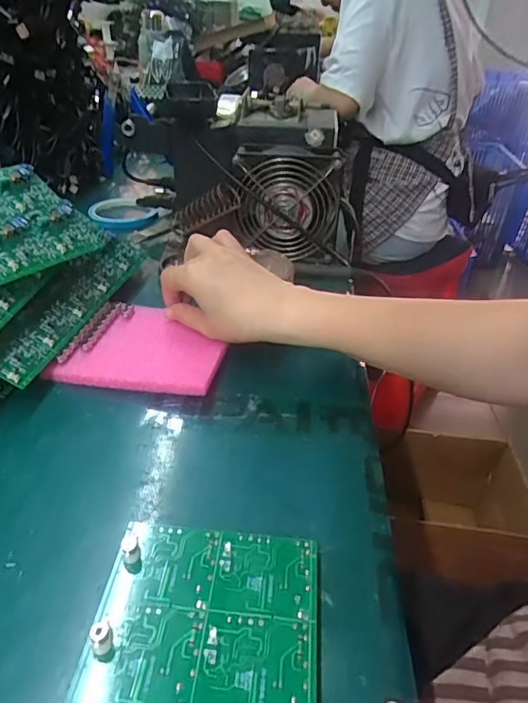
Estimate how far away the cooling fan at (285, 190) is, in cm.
57.5
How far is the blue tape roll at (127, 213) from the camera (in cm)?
67.9
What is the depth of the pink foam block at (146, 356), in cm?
43.2
